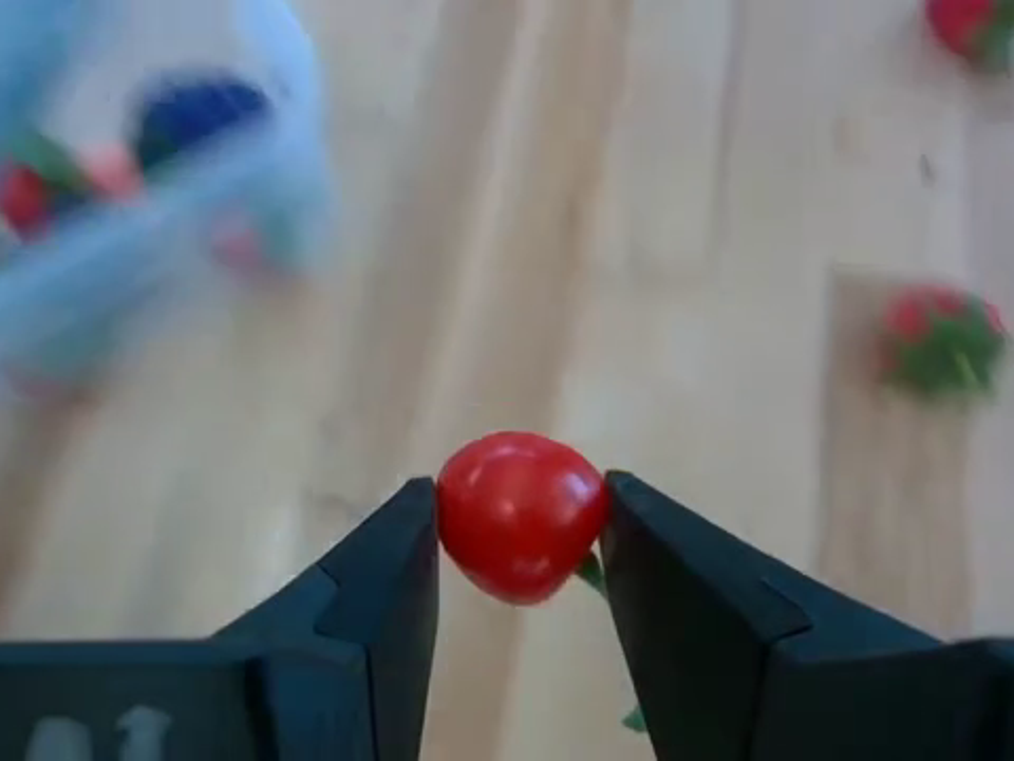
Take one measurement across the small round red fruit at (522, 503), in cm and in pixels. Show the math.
Real size ≈ 2.6 cm
Edge pixels: (522, 432), (522, 605)
Size in pixels = 605 - 432 = 173 px
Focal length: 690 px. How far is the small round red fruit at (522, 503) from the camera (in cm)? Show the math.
Depth = focal length · real size / size in pixels = 690 · 2.6 / 173 = 10.4 cm
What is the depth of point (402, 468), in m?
0.240
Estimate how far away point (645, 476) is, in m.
0.231
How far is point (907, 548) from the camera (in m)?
0.215
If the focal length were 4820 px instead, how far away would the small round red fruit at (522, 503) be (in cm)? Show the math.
Depth = focal length · real size / size in pixels = 4820 · 2.6 / 173 = 72.4 cm
